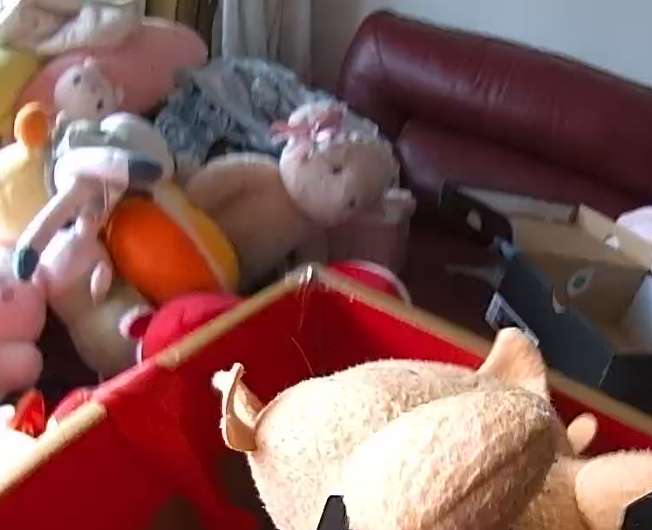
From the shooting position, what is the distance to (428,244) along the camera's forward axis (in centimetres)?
104.5

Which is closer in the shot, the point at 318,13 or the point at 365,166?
the point at 365,166

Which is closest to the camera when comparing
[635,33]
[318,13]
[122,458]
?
[122,458]

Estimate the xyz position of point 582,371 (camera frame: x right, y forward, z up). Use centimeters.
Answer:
(29.7, 56.4, -11.8)

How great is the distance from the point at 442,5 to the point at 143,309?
1198 mm

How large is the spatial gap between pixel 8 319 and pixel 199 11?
1.135 meters

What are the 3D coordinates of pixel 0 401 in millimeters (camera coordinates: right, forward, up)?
(-346, 476, -120)

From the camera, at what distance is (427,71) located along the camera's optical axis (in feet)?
3.776

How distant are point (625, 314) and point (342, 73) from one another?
0.880 metres

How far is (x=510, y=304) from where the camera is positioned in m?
0.702

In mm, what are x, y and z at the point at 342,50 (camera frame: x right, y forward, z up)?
(29, 1541, 651)

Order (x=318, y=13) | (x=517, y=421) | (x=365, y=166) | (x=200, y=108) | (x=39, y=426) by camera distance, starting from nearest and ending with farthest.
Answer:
(x=517, y=421)
(x=39, y=426)
(x=365, y=166)
(x=200, y=108)
(x=318, y=13)

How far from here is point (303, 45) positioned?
1439 millimetres

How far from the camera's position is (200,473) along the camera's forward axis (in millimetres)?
250

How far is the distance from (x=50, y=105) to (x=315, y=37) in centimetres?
97.3

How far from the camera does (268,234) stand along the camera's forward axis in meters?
0.737

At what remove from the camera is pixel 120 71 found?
877mm

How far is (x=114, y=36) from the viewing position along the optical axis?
86.8 centimetres

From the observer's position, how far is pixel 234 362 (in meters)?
0.285

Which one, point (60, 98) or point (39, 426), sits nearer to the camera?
point (39, 426)

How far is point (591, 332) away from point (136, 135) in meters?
0.610

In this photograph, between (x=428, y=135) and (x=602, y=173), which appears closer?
(x=602, y=173)

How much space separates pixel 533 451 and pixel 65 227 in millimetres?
605
